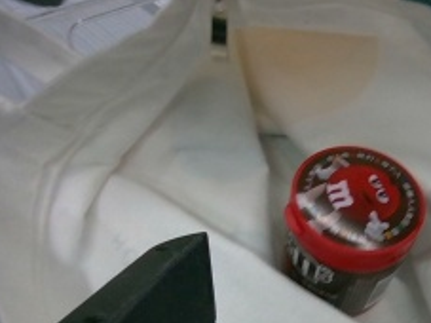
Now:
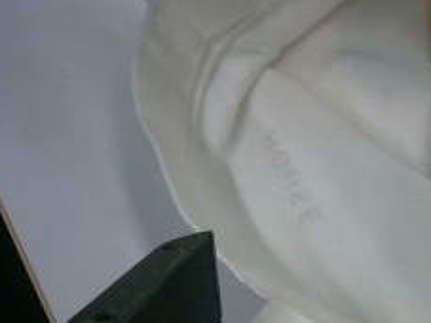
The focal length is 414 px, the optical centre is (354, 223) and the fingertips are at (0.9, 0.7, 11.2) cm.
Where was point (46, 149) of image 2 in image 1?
out of view
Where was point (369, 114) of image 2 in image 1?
[207, 199]
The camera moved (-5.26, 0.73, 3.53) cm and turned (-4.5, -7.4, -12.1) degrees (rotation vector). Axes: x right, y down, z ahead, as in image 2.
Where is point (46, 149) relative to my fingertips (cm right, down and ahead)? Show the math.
Match in image 1: out of view, so can't triangulate
Estimated depth ≈ 19.0 cm
Right of the camera ≈ -14.3 cm
Down from the camera ≈ -3.5 cm
From the fingertips = (right, down, depth) − fingertips = (-14.3, -3.5, 19.0) − (0.9, 0.7, 11.2) = (-15.2, -4.2, 7.8) cm
Would closing now pinch that exact spot? no
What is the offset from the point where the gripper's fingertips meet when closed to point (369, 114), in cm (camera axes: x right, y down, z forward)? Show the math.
Match in image 1: (207, 199)
Lens distortion: small
Corrected for the turn = (207, 199) rotated by (4.5, 7.4, 12.1) degrees = (275, 144)
Parallax in x = 275 − 369 = -94 px
Pixels from centre = 275 − 354 = -79 px
Depth = (focal length × move right − pixels from centre × move ahead) / parallax = (414 × (-5.26) − (-79) × 3.53) / (-94) = (-2177.64 − (-278.87)) / (-94) = -1898.77 / (-94) = 20.2 cm
Right of the camera = (x − centre x) × depth / focal length = (369 − 354) × 20.2 / 414 = 0.7 cm
Down from the camera = (y − centre y) × depth / focal length = (114 − 223) × 20.2 / 414 = -5.3 cm
From the fingertips = (right, down, depth) − fingertips = (0.7, -5.3, 20.2) − (0.9, 0.7, 11.2) = (-0.2, -6.0, 9.0) cm
Would closing now pinch that exact spot? no
